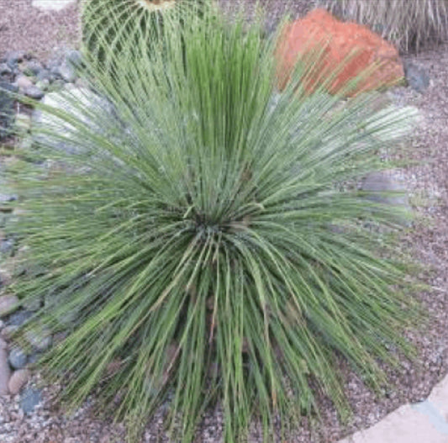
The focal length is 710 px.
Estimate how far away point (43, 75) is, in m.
3.13
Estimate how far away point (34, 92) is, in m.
2.96
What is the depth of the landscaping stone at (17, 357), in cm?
196.5
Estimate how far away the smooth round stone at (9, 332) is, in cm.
202.5
